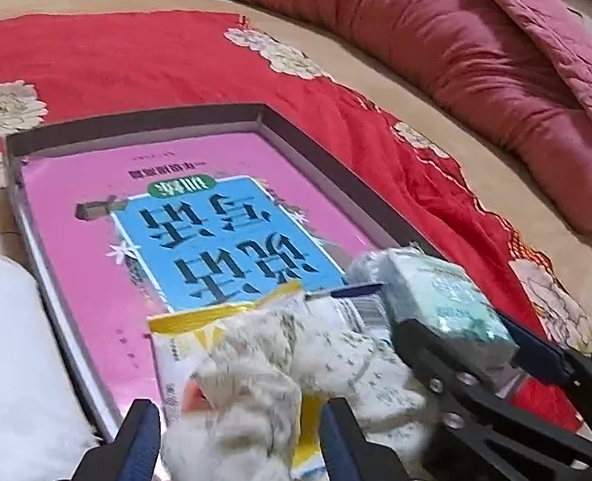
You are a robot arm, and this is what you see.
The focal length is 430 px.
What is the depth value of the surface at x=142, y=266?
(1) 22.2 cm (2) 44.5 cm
(1)
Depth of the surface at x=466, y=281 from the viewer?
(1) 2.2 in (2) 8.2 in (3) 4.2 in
(2)
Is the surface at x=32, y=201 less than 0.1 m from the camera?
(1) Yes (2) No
(2)
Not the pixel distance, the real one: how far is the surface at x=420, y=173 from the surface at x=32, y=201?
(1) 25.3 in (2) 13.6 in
(2)
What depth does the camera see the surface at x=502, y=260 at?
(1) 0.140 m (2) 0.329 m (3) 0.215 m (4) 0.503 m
(2)
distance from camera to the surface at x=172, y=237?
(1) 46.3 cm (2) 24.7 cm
(2)
